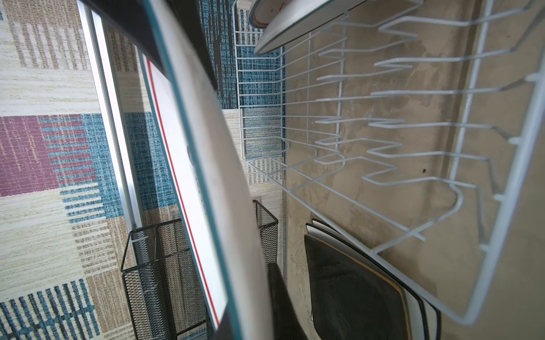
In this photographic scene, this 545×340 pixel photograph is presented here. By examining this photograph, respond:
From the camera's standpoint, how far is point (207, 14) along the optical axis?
0.42m

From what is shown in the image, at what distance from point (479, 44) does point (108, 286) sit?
732 mm

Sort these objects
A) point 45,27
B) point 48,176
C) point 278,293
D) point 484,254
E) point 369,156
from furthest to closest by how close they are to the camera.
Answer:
point 48,176 > point 45,27 > point 369,156 > point 484,254 > point 278,293

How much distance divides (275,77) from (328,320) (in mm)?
515

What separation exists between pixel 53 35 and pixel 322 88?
1.613ft

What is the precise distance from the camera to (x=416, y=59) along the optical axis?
20.9cm

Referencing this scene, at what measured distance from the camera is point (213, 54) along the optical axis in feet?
1.46

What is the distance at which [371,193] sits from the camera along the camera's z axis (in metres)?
0.28

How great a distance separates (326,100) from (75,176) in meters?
0.51

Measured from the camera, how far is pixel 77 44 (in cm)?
35.3

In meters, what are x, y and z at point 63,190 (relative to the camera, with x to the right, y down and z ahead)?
(-0.403, 0.051, 0.387)

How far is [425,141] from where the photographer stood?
21.3 centimetres

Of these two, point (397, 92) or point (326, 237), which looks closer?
point (397, 92)

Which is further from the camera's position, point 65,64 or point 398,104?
point 65,64

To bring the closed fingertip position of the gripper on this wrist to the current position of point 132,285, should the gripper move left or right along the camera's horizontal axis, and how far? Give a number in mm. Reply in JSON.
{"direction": "left", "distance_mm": 216}

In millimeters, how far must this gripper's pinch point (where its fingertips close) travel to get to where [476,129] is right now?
229

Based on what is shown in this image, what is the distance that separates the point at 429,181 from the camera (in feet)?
0.70

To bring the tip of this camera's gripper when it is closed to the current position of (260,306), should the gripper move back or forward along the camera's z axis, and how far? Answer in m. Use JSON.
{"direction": "back", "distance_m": 0.037}

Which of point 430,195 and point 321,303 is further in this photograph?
point 321,303

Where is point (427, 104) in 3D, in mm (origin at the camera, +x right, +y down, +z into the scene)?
(181, -61, 208)

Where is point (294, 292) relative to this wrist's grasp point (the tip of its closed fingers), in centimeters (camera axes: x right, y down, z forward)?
(10.0, 31.0, 47.7)

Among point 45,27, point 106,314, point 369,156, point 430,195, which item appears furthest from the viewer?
point 106,314

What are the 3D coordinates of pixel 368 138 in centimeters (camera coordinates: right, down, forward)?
(15.6, -3.6, 27.9)

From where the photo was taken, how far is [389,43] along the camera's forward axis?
23.6cm

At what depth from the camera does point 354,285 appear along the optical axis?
0.917 ft

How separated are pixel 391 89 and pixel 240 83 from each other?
33.7cm

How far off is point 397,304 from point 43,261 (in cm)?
63.7
